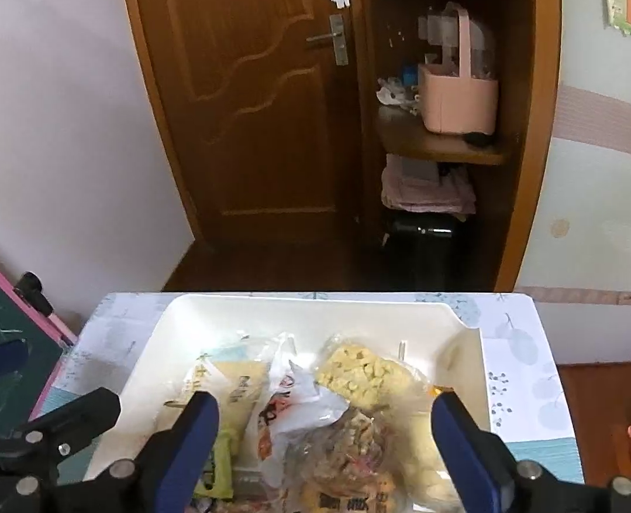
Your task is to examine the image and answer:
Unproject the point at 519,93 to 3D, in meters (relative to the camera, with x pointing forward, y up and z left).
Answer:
(0.579, 0.340, -0.399)

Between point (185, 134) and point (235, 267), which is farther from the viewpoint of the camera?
point (235, 267)

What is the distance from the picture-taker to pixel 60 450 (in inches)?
3.46

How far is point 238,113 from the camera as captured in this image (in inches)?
52.30

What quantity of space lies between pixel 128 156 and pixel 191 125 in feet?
1.00

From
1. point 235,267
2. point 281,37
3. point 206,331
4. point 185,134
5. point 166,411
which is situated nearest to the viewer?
point 166,411

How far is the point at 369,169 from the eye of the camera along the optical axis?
135.4 cm

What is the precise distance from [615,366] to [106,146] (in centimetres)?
203.6

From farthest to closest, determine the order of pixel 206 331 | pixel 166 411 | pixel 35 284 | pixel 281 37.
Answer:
pixel 281 37
pixel 35 284
pixel 206 331
pixel 166 411

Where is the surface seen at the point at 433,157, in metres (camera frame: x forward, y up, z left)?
(0.742, 0.223, -0.257)

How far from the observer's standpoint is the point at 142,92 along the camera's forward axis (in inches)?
49.18

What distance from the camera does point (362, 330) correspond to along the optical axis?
1.140 ft

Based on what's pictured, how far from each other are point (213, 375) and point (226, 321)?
6.1 cm

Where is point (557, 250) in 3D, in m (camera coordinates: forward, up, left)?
(0.741, 0.033, -0.594)

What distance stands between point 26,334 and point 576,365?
159.9 centimetres

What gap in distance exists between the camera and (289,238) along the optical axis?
1.67 metres

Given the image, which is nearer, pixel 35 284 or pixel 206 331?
pixel 206 331

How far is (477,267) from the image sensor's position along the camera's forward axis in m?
0.96

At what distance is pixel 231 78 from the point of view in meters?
1.24

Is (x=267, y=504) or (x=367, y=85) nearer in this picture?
(x=267, y=504)

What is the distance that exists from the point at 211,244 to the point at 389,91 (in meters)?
1.15

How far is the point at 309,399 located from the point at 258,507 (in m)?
0.10

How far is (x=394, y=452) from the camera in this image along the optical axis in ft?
0.83
